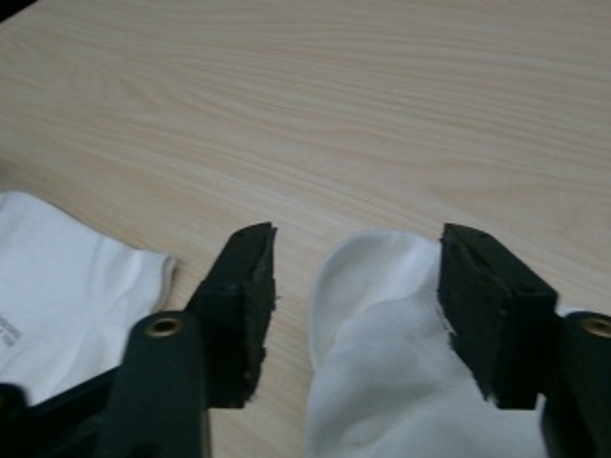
Checking: how far is the spot at pixel (369, 378) from my camera right now, in millimeters?
136 millimeters
Is the spot at pixel (438, 136) further away from the camera than the spot at pixel (136, 84)? Reply YES or NO.
NO
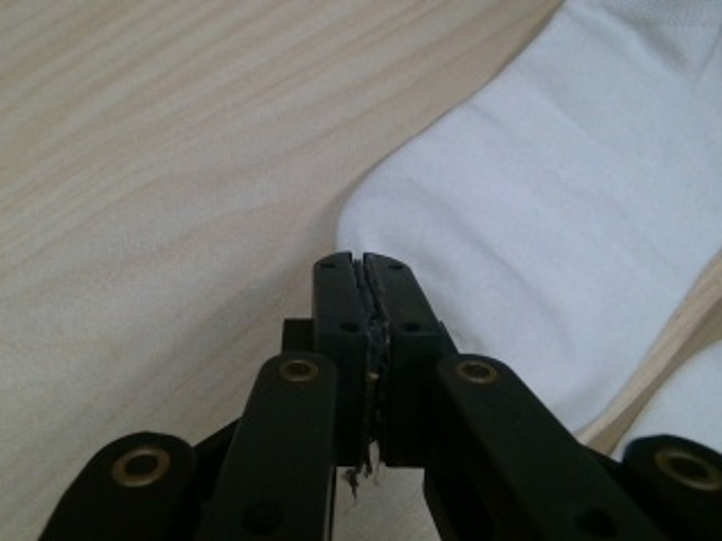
Checking: how far is the spot at pixel (186, 240) from my camera right now, in millimeters?
122 millimeters
Is the spot at pixel (454, 55) further away from the camera than the spot at pixel (100, 77)? Reply YES or NO.
YES
